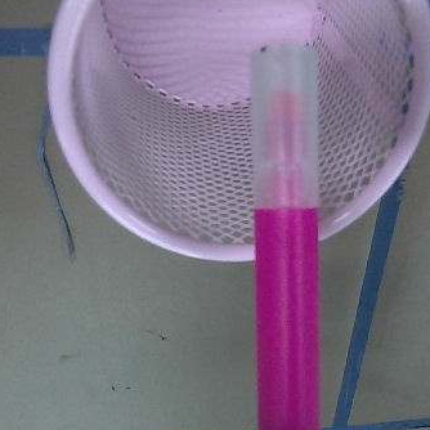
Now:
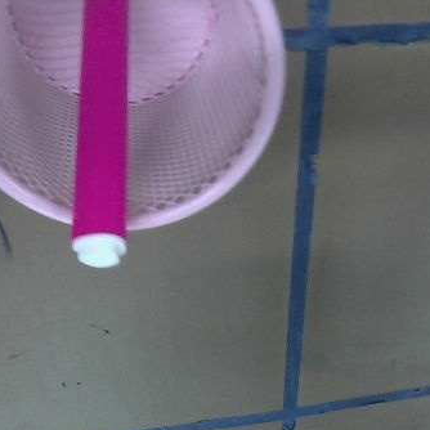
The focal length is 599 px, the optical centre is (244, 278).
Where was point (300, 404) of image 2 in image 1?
[351, 423]
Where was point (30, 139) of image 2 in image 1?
[125, 147]
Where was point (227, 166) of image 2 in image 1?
[346, 194]
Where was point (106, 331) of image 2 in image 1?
[161, 337]
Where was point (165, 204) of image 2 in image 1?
moved
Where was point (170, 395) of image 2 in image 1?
[219, 405]
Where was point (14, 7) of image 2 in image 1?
out of view
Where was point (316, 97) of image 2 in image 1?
hidden
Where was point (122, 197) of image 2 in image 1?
moved
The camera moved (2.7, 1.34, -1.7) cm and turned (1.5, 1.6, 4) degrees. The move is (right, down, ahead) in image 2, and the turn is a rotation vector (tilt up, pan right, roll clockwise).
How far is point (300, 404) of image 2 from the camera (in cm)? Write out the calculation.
Same point in image 1: (351, 423)
Lens distortion: small
Corrected for the turn = (351, 423) rotated by (-1.5, -1.6, -4) degrees = (345, 432)
Parallax in x = 345 − 300 = 45 px
Pixels from centre = 345 − 244 = 101 px
Depth = (focal length × move right − pixels from centre × move ahead) / parallax = (599 × 2.7 − 101 × (-1.7)) / 45 = (1617.3 − (-171.7)) / 45 = 1789 / 45 = 39.8 cm
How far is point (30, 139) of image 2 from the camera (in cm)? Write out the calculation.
Same point in image 1: (125, 147)
Lens distortion: small
Corrected for the turn = (125, 147) rotated by (-1.5, -1.6, -4) degrees = (100, 172)
Parallax in x = 100 − 30 = 70 px
Pixels from centre = 100 − 244 = -144 px
Depth = (focal length × move right − pixels from centre × move ahead) / parallax = (599 × 2.7 − (-144) × (-1.7)) / 70 = (1617.3 − 244.8) / 70 = 1372.5 / 70 = 19.6 cm
